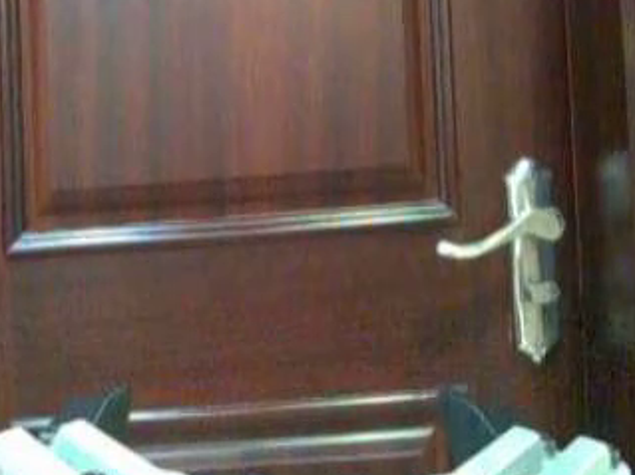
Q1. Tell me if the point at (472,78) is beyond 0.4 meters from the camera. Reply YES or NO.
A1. YES

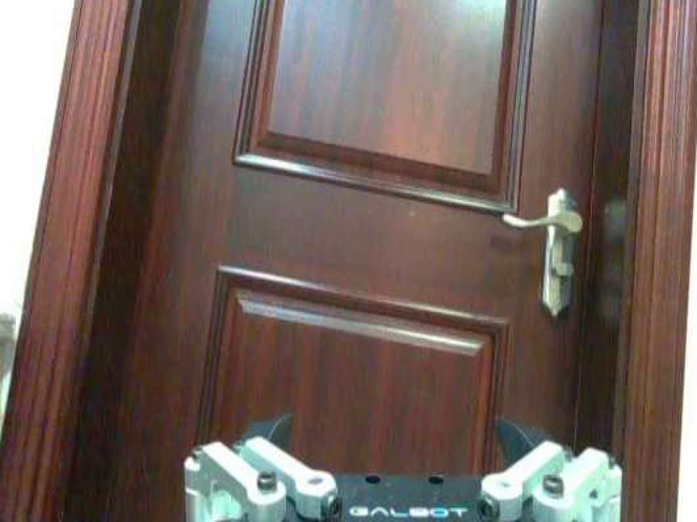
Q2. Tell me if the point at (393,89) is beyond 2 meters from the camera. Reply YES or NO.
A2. NO

